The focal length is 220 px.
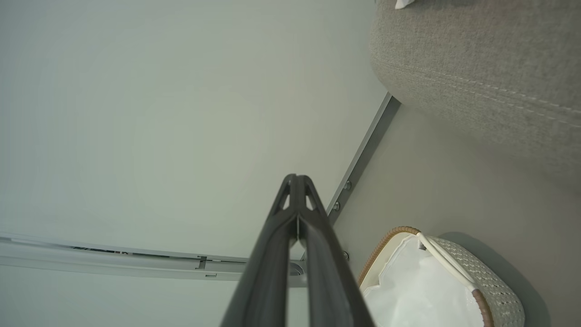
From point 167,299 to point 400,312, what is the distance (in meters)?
0.631

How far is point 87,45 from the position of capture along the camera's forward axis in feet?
1.518

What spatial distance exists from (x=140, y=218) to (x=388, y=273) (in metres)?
0.741

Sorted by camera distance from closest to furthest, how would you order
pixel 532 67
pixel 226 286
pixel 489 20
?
pixel 532 67
pixel 489 20
pixel 226 286

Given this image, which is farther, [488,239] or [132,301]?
[132,301]

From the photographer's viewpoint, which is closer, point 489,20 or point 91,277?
point 489,20

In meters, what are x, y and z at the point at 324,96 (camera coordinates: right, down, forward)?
(0.095, -0.186, 0.621)

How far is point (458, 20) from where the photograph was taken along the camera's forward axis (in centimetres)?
17.2

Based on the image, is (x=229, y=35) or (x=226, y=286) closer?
(x=229, y=35)

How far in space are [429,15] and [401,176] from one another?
1.644 ft

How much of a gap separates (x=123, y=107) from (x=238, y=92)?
288 millimetres

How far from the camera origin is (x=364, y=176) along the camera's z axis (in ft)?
2.587

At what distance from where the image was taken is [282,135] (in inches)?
26.01

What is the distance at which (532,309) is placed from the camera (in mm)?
316

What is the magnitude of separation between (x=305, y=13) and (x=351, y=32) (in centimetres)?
12.5

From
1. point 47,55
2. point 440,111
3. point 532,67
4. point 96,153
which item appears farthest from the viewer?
point 96,153

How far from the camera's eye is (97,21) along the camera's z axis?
1.463 ft

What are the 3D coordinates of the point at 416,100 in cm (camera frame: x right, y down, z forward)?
(15.4, -7.6, 26.8)

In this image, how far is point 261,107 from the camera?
0.609 metres

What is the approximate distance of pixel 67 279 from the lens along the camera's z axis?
0.605 meters

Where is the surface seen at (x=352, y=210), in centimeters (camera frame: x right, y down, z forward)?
(22.6, 17.5, 81.4)

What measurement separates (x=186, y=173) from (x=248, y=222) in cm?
28.2

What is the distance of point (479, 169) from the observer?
0.442m
